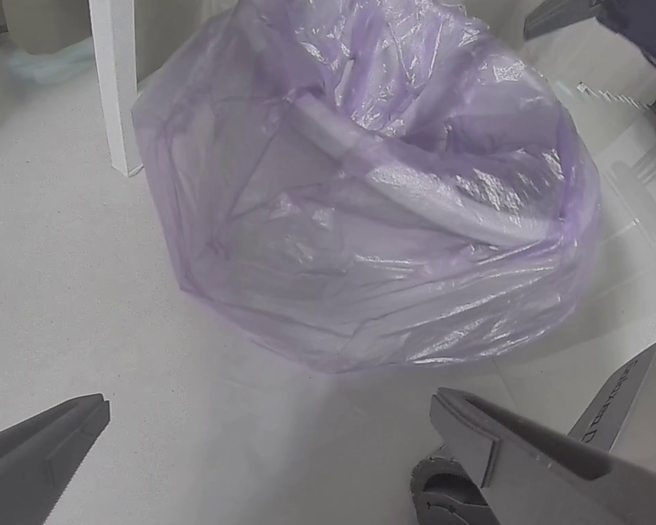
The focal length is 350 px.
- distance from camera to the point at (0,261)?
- I'd say 244 millimeters.
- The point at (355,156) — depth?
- Its depth is about 118 millimeters.
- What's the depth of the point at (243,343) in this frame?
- 307 millimeters from the camera.
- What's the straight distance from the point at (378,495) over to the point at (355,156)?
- I get 292 millimeters.
